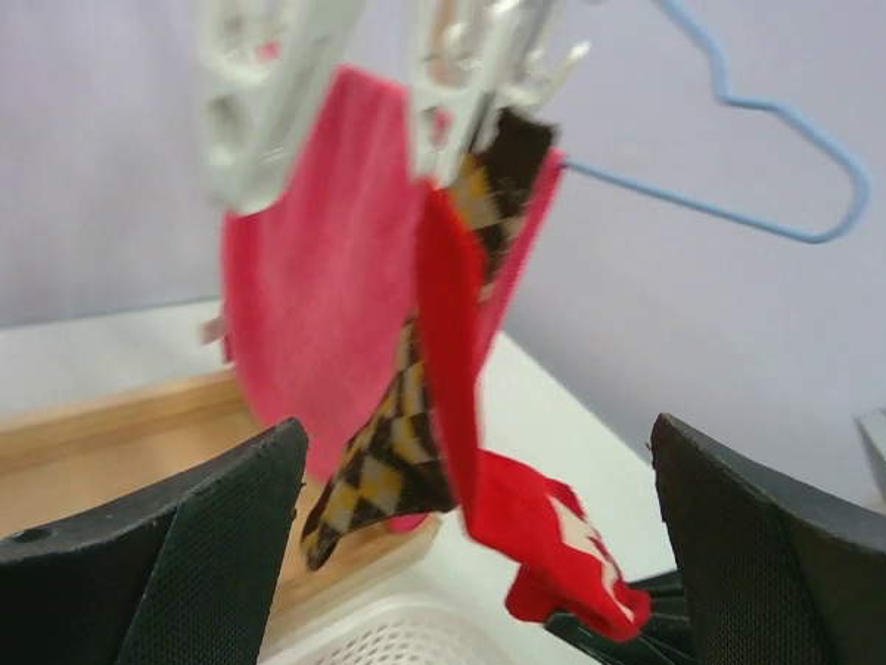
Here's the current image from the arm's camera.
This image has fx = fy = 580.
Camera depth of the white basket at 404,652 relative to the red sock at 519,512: farther.
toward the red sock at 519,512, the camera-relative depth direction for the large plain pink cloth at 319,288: closer
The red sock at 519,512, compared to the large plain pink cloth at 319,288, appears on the right side in the image.
